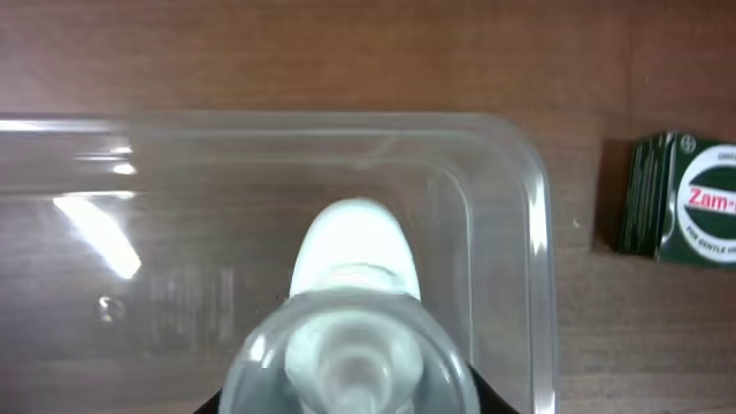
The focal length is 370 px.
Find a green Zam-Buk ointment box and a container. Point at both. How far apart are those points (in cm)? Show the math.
Green Zam-Buk ointment box: at (679, 224), depth ~ 17.5 cm
Container: at (162, 205), depth ~ 17.9 cm
Difference in the image plane ~ 24.6 cm
Depth difference = 17.9 - 17.5 = 0.4 cm
Straight-line distance = sqrt(difference in the image plane**2 + depth difference**2) = sqrt(24.6**2 + 0.4**2) = 24.6 cm
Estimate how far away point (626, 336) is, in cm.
19.9
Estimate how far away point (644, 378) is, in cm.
19.9
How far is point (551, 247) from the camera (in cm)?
19.5
